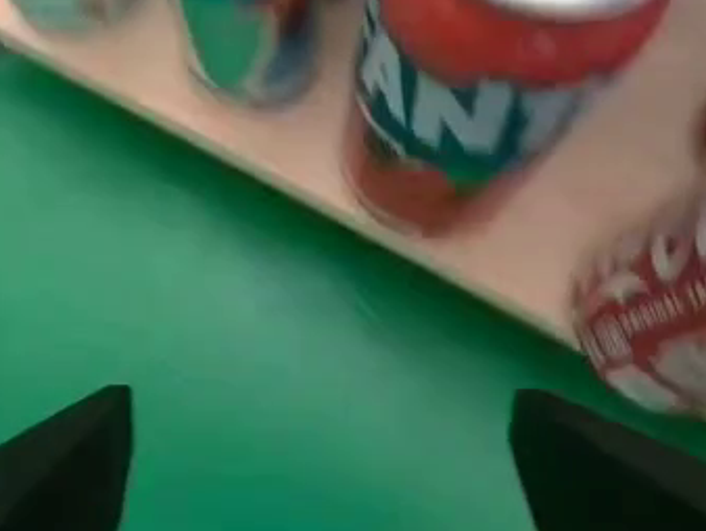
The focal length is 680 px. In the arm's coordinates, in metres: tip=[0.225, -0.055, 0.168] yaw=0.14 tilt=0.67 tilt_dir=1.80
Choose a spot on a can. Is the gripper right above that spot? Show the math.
Can: pixel (516, 5)
Where the gripper would land: (321, 474)
Error right in the image ~ 0.037 m
Error up in the image ~ 0.078 m
Image right, in the arm's axes = (cos(yaw), sin(yaw)) = (cos(0.14), sin(0.14)) = (0.990, 0.140)
Image up, in the arm's axes = (-sin(yaw), cos(yaw)) = (-0.140, 0.990)
Move = error right * image right + error up * image up = 0.037 * (0.990, 0.140) + 0.078 * (-0.140, 0.990) = (0.026, 0.082) m
Target = tip + move = (0.225, -0.055) + (0.026, 0.082) = (0.251, 0.027) m
Distance to move = sqrt(0.026**2 + 0.082**2) = 0.086 m
Lined up (within 0.02 m)? 0.086 >= 0.02, so no
